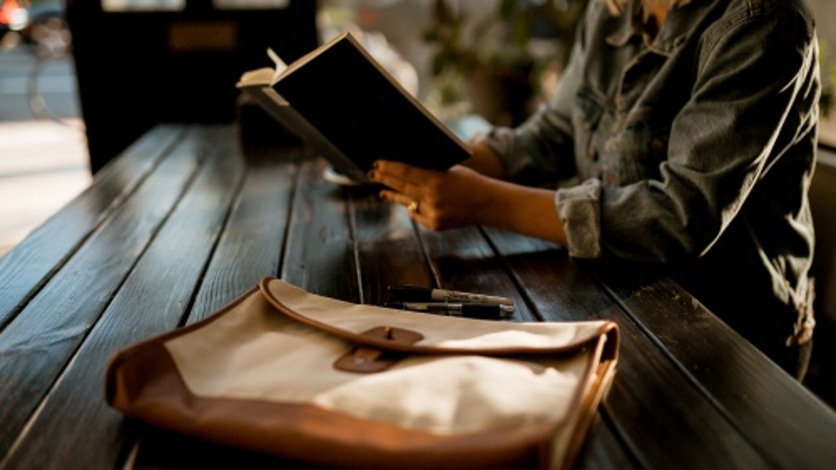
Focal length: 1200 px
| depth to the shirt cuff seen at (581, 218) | 1202 mm |
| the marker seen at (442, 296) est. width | 11 mm |
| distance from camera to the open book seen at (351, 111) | 1210 mm |
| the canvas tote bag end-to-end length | 358 mm |
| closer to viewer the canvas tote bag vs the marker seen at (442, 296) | the canvas tote bag |
